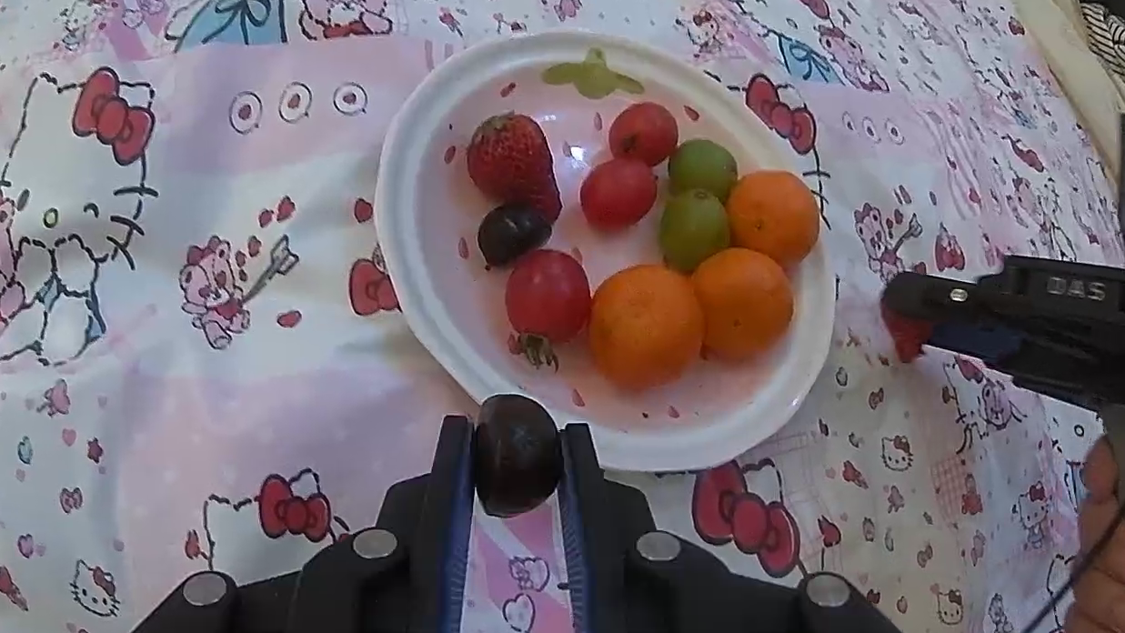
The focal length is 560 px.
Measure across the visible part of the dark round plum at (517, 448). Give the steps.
Actual size ≈ 2.6 cm
Endpoints: (517, 395), (517, 515)
Apparent size = 515 − 395 = 120 px
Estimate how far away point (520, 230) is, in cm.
20.2
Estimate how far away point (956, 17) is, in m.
0.415
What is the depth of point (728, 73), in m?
0.267
